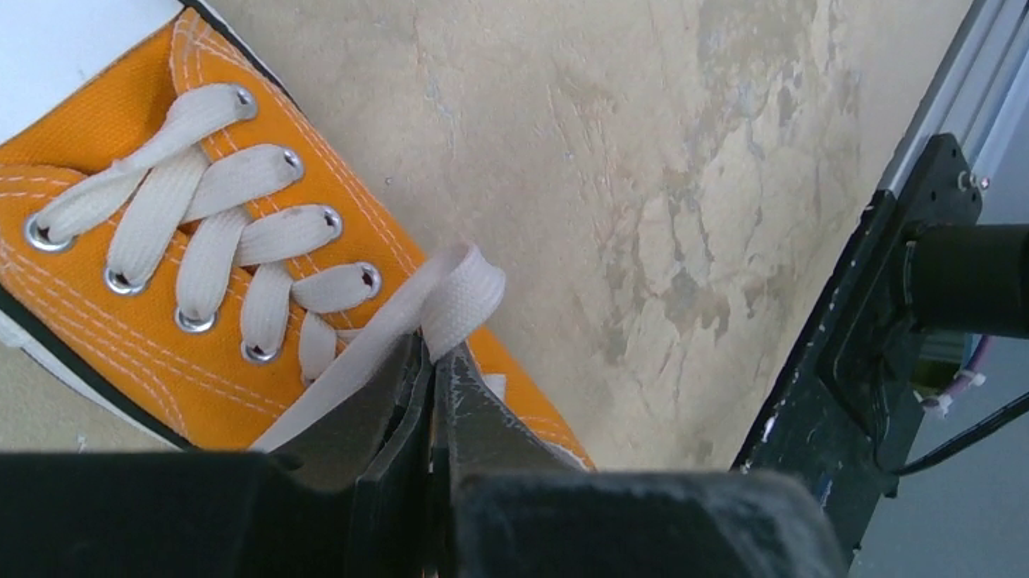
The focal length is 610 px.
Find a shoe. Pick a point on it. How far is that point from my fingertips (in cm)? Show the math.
Where the fingertips would meet: at (435, 348), depth ~ 14.8 cm
Shoe: at (112, 186), depth ~ 12.3 cm
Forward = object depth - fingertip depth = 12.3 - 14.8 = -2.5 cm
Right of the fingertips ~ -6.5 cm
Down from the fingertips ~ -3.7 cm
Distance = sqrt(forward**2 + right**2 + down**2) = sqrt((-2.5)**2 + (-6.5)**2 + (-3.7)**2) = 7.9 cm
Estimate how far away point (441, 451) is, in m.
0.08
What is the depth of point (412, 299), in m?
0.13
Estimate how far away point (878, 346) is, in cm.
34.5
